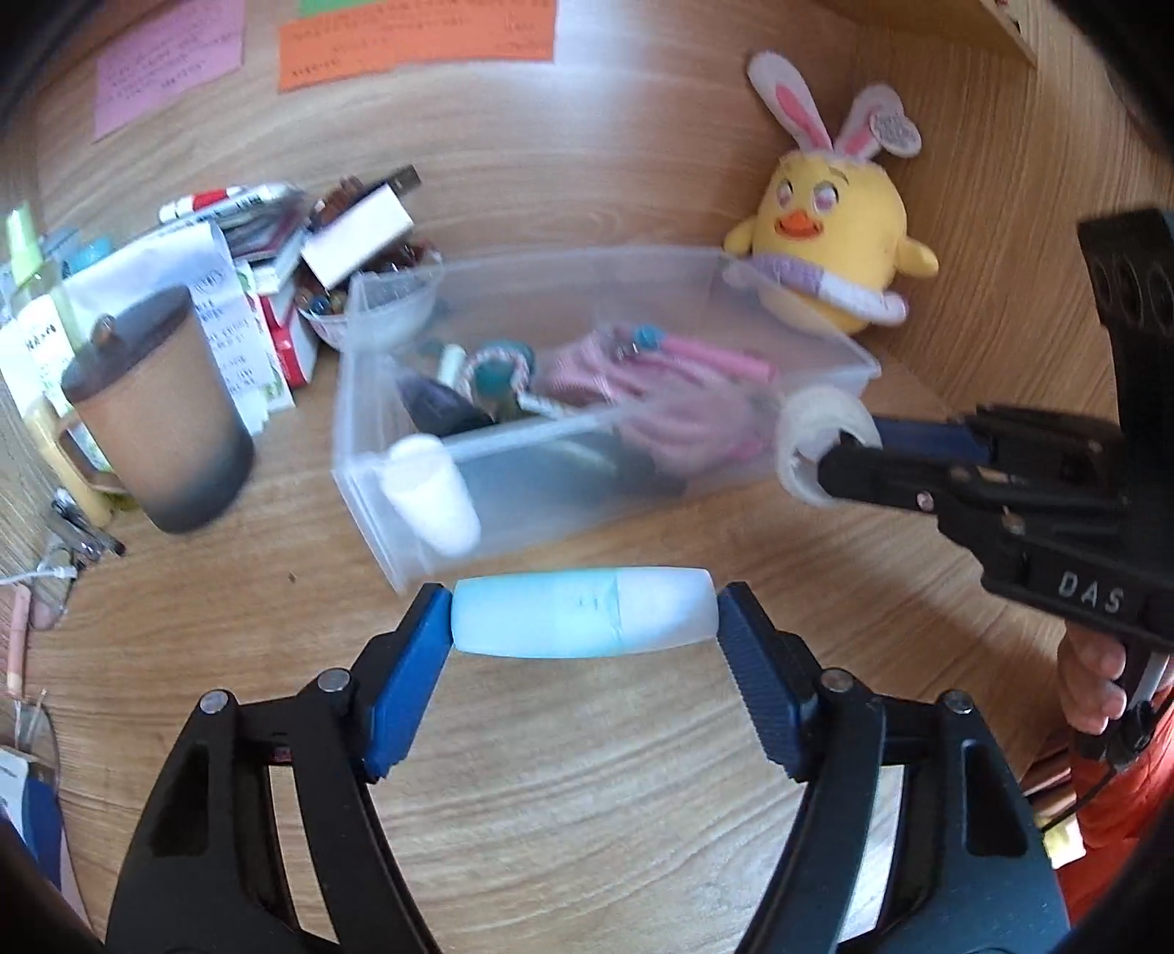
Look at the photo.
<question>Consider two claims. First: the white bottle @ (572, 614) is farther from the lens than the yellow plush chick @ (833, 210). Second: the yellow plush chick is farther from the lens than the white bottle @ (572, 614). Which one is wrong, the first claim or the second claim?</question>
<answer>the first claim</answer>
<question>Which side of the image, left or right, is farther from the yellow plush chick?</question>
<answer>left</answer>
<question>If you ran a tape measure from the lens to each object, which of the white bottle @ (572, 614) or the yellow plush chick would give the smaller reading?</question>
<answer>the white bottle</answer>
<question>If the image is covered over from the top downward, is the white bottle @ (572, 614) hidden before the yellow plush chick?</question>
<answer>no</answer>
<question>Which side of the yellow plush chick is the midpoint between the yellow plush chick and the white bottle @ (572, 614), right or left?</question>
<answer>left</answer>
<question>Discarding the one that sits higher in the picture, which of the white bottle @ (572, 614) or the yellow plush chick is kept?</question>
<answer>the white bottle</answer>
